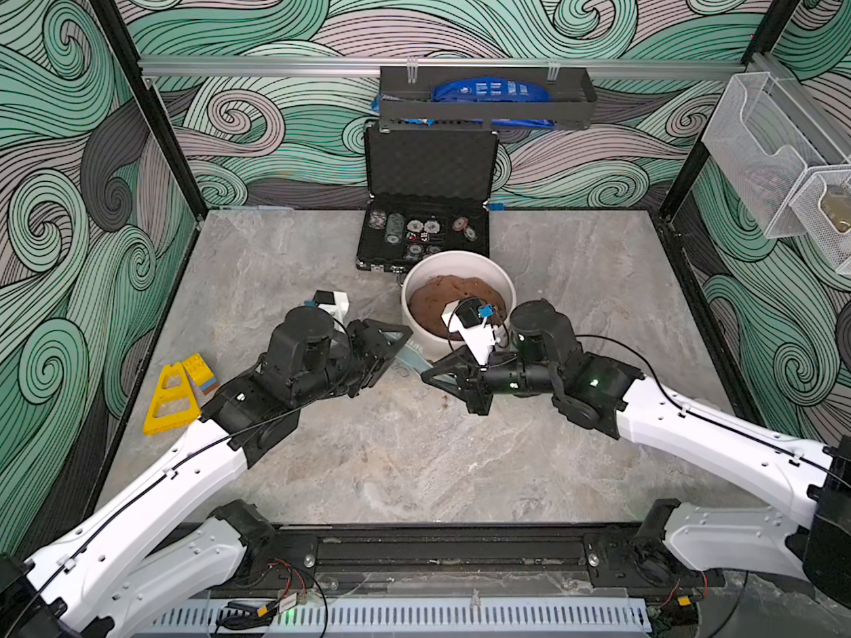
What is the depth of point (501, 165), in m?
1.186
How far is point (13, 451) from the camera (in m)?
0.692
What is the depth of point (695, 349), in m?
0.989
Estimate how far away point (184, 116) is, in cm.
107.3
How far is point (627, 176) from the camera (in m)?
1.209
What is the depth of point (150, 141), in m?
1.063
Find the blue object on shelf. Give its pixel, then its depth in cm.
(449, 92), 94.7 cm
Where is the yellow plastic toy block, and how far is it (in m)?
(178, 382), 0.932 m
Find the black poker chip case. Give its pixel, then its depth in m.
(444, 178), 1.152 m
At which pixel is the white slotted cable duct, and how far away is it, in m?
(408, 614), 0.710 m
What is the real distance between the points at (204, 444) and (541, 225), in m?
0.920
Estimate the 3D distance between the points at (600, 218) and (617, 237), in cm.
6.9
